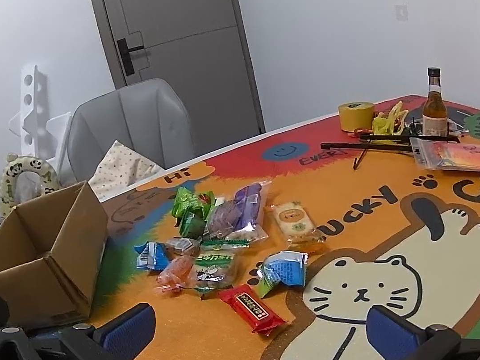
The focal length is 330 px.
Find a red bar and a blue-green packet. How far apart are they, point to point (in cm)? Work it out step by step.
Red bar: pixel (252, 309), depth ≈ 30.7 cm
Blue-green packet: pixel (282, 273), depth ≈ 33.3 cm
Offset in the image plane ≈ 4.3 cm
Depth offset = 33.3 - 30.7 = 2.6 cm
Total distance = sqrt(offset in the image plane^2 + depth offset^2) = sqrt(4.3^2 + 2.6^2) = 5.0 cm
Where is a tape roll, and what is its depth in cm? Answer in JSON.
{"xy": [356, 116], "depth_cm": 65.7}
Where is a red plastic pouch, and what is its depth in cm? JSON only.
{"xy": [472, 157], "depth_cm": 45.8}
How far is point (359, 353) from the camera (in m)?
0.264
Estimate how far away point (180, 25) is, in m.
1.749
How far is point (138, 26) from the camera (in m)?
1.647
